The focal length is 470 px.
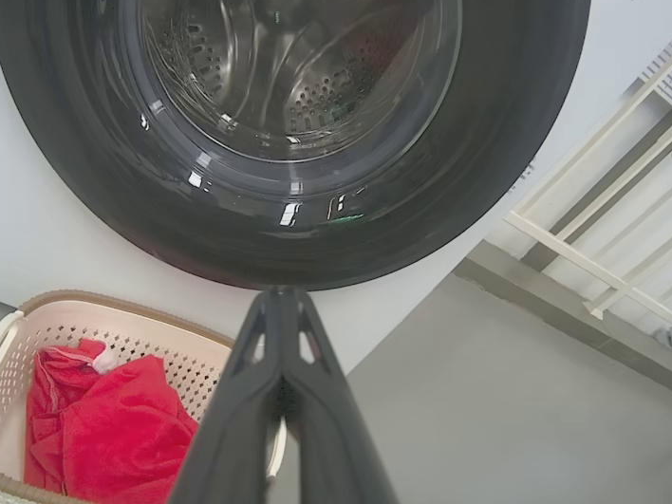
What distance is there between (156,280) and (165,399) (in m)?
0.137

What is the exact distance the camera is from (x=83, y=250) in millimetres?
492

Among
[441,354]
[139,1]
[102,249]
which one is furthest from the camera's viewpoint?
[441,354]

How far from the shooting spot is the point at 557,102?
0.403 metres

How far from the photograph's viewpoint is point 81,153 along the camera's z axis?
39.4cm

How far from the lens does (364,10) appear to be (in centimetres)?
41.1

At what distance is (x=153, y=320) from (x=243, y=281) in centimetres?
12.3

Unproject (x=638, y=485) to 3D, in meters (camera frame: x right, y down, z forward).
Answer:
(0.681, 0.528, 1.138)

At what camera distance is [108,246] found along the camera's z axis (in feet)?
1.619

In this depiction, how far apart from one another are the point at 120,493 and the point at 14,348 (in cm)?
16.8

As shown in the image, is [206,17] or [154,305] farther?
[154,305]

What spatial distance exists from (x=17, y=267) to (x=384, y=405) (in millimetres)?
623

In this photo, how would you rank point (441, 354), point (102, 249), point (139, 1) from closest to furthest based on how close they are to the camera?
1. point (139, 1)
2. point (102, 249)
3. point (441, 354)

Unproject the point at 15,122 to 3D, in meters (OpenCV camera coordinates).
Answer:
(-0.304, -0.122, 0.400)

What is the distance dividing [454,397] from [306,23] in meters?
0.815

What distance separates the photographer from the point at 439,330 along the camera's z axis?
117.8cm

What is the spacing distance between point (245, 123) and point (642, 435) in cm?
140.8

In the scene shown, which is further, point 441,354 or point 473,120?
point 441,354

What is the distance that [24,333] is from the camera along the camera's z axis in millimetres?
427

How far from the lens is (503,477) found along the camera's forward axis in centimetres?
89.2

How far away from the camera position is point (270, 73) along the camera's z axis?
1.464 ft

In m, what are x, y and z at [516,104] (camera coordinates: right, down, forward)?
(0.153, -0.125, 0.406)
